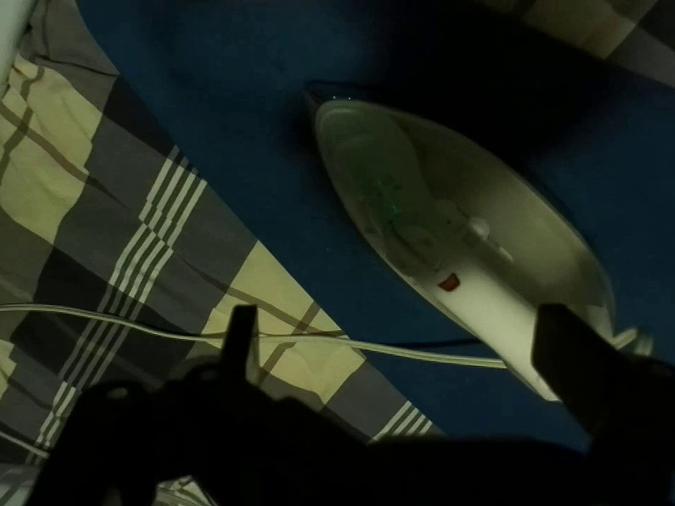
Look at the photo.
Report the depth value at the point at 451,364. Use inches. Number only. 19.0
Tell me the distance between the camera and the point at 454,201. Use inches. Number only. 13.7
Which one is closer up, the point at 8,67 or the point at 5,386? point at 8,67
